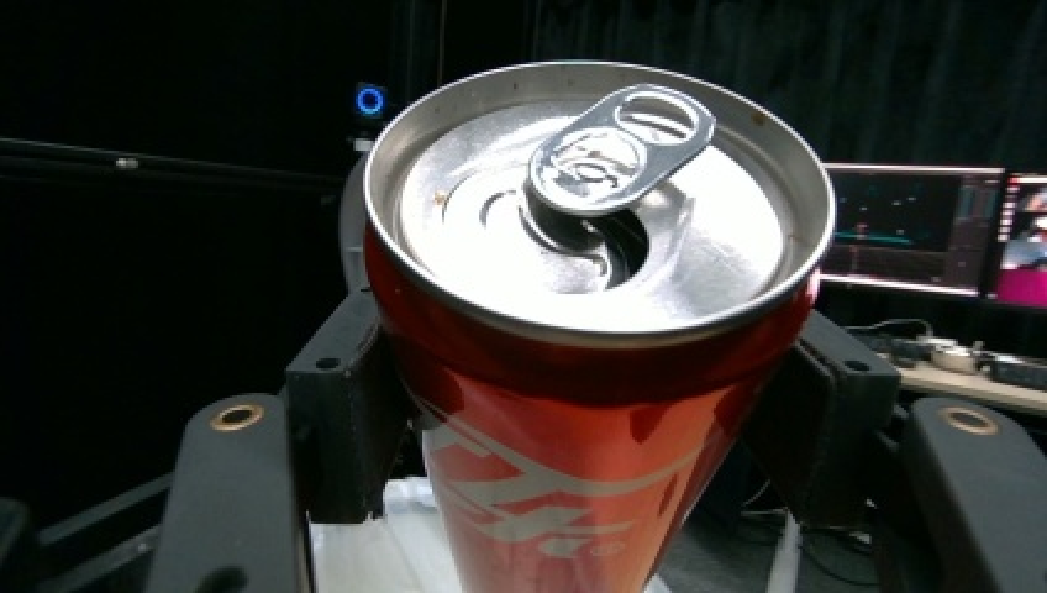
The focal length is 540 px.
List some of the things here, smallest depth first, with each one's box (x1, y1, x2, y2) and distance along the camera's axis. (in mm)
computer monitor: [985, 170, 1047, 309]; 1399 mm
computer monitor: [822, 163, 1005, 296]; 1510 mm

